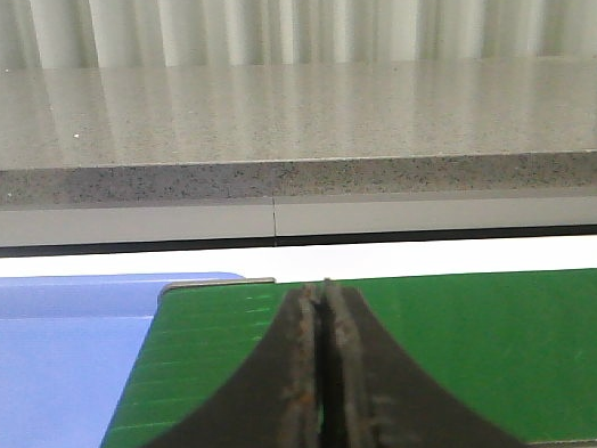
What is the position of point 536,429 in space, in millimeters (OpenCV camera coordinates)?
(108, 93, 258)

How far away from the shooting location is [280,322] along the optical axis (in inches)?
3.77

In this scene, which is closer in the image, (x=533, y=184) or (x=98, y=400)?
(x=98, y=400)

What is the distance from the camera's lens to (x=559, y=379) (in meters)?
0.29

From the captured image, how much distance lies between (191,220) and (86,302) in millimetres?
128

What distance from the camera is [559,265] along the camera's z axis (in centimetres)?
50.3

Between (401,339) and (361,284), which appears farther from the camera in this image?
(361,284)

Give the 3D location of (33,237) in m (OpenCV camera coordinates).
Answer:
(-0.248, 0.012, 0.542)

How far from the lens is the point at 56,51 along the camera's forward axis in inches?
37.93

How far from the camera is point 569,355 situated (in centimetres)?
30.2

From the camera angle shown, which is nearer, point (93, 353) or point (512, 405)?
point (512, 405)

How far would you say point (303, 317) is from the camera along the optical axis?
97mm

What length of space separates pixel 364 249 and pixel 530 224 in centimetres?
16.7

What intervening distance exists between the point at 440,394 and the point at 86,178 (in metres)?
0.49

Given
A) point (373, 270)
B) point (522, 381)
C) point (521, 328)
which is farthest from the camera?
point (373, 270)

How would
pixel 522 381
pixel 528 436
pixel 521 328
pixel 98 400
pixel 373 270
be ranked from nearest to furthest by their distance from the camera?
pixel 528 436, pixel 522 381, pixel 521 328, pixel 98 400, pixel 373 270

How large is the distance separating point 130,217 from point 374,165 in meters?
0.23

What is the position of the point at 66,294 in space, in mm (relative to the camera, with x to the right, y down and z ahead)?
(-177, 54, 443)

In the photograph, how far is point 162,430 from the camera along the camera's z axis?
0.27m

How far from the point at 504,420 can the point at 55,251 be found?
43.8cm

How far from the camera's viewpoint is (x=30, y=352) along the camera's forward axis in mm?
412

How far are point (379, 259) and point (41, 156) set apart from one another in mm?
329

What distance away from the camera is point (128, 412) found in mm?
275
